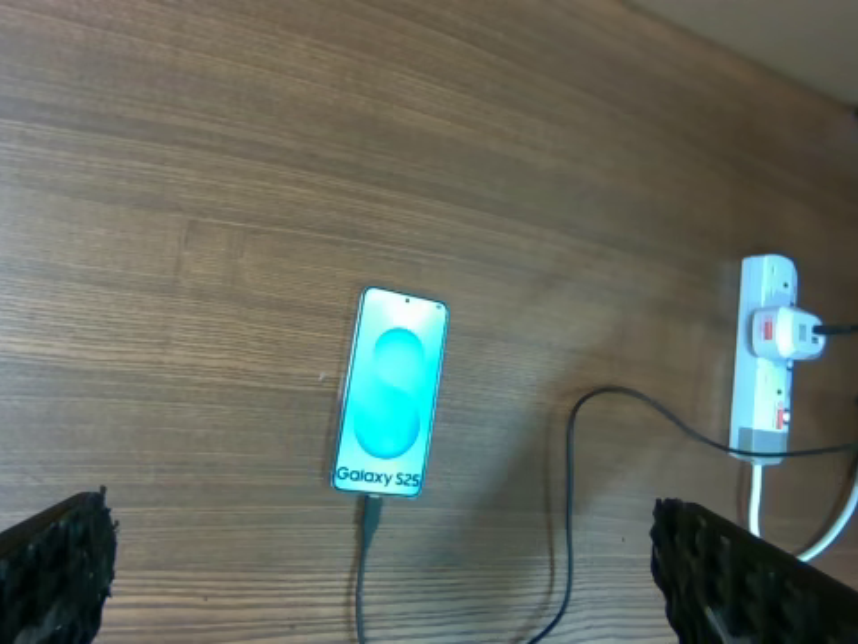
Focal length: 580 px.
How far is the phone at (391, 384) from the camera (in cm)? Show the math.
True size: about 14.2 cm
Opposite edges: (375, 492), (406, 296)
Apparent size = sqrt((406 - 375)^2 + (492 - 296)^2) = 198 px
Distance from the camera = focal length * true size / apparent size = 580 * 14.2 / 198 = 41.6 cm
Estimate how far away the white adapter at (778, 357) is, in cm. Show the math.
True size: about 19.1 cm
Opposite edges: (772, 451), (785, 258)
Apparent size = sqrt((785 - 772)^2 + (451 - 258)^2) = 193 px
Distance from the camera = focal length * true size / apparent size = 580 * 19.1 / 193 = 57.4 cm
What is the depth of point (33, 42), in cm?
34.6
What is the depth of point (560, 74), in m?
0.506
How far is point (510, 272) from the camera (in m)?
0.475
